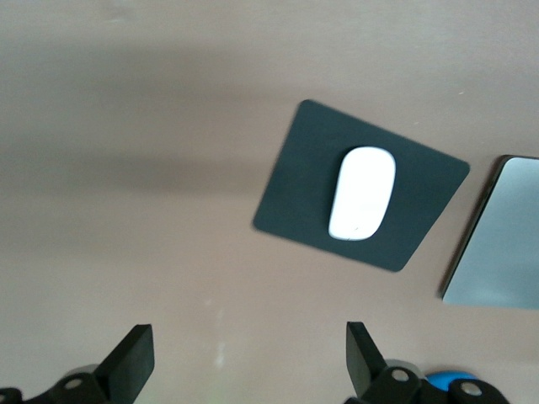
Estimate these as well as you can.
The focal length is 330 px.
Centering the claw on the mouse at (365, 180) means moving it 10.8 cm to the right and 7.3 cm up.
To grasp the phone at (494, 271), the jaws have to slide right.
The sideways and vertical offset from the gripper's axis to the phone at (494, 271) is 29.6 cm to the right and 4.4 cm down.
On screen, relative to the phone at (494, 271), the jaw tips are lower.
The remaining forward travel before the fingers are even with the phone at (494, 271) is 24.9 cm.
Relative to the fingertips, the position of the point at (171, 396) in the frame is lower.
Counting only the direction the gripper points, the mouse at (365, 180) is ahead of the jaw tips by 18.4 cm.
